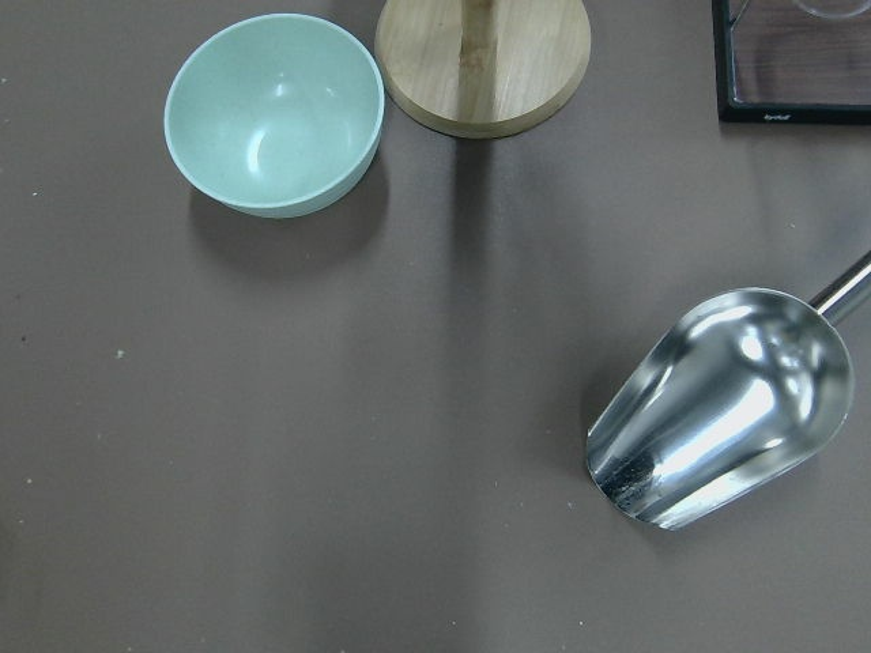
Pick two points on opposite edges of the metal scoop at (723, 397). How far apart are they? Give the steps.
True size: about 14.9 cm
Edge pixels: (590, 470), (837, 336)
Apparent size = sqrt((837 - 590)^2 + (470 - 336)^2) = 281 px
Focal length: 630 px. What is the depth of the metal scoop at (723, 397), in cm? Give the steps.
Depth = focal length * true size / apparent size = 630 * 14.9 / 281 = 33.4 cm
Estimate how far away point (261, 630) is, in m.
0.358
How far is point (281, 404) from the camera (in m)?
0.390
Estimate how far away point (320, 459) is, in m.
0.380
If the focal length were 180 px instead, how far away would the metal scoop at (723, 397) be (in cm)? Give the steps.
Depth = focal length * true size / apparent size = 180 * 14.9 / 281 = 9.5 cm
